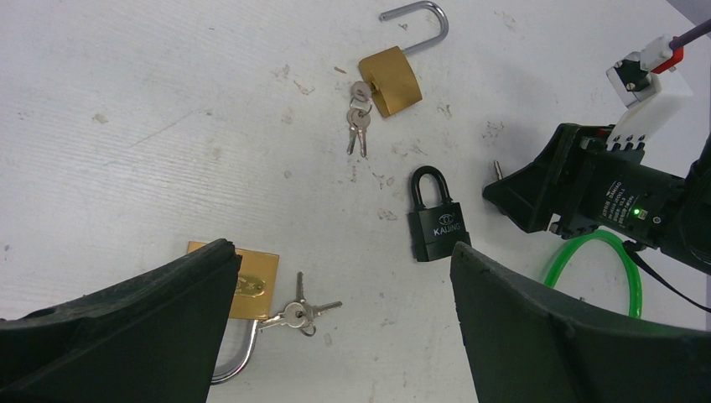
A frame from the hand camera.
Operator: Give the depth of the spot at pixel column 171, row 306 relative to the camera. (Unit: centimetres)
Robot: 9.6 centimetres.
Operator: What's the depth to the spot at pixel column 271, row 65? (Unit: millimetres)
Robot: 304 millimetres.
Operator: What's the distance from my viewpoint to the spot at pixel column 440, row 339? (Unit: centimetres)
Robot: 36.2 centimetres.
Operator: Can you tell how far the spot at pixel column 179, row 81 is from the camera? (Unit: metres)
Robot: 0.272 metres.
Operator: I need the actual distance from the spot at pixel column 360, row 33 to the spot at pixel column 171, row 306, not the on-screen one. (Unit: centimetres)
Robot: 31.8 centimetres.
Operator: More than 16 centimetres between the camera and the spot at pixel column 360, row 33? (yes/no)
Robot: Yes.
